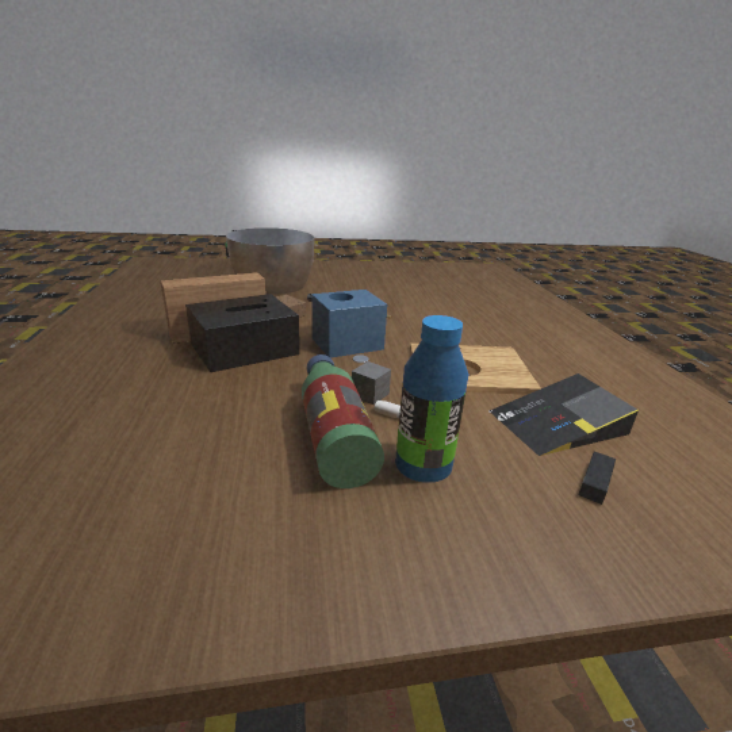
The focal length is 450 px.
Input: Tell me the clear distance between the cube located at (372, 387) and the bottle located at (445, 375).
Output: 0.08 m
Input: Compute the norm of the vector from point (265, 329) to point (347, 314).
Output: 0.10 m
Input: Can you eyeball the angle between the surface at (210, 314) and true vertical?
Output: 90 degrees
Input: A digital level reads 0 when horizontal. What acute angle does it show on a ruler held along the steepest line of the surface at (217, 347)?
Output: 90 degrees
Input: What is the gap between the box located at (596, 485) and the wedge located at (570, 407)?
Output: 0.02 m
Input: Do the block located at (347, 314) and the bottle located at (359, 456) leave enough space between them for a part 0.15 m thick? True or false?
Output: false
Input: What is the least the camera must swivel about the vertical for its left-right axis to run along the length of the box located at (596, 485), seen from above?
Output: 56 degrees
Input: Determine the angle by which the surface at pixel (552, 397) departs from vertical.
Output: 76 degrees
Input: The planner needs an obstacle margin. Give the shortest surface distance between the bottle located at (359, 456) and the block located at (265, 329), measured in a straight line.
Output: 0.08 m
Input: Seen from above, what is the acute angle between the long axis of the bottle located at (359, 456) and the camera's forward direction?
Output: 15 degrees
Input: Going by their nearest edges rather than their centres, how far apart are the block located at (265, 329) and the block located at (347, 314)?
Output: 0.03 m
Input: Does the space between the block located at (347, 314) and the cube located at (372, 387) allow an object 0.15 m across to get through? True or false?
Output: false
